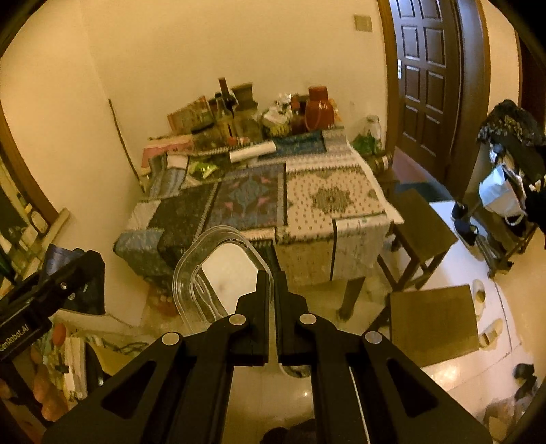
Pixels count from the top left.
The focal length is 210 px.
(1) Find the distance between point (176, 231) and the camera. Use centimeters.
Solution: I'd say 49.9 cm.
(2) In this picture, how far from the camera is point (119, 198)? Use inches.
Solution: 37.7 in, roughly.
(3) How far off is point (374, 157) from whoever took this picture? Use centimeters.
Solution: 82.2 cm.
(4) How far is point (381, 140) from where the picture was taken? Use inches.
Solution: Its depth is about 36.1 in.
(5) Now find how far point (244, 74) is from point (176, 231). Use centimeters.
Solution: My estimate is 74.8 cm.
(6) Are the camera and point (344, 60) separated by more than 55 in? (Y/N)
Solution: N
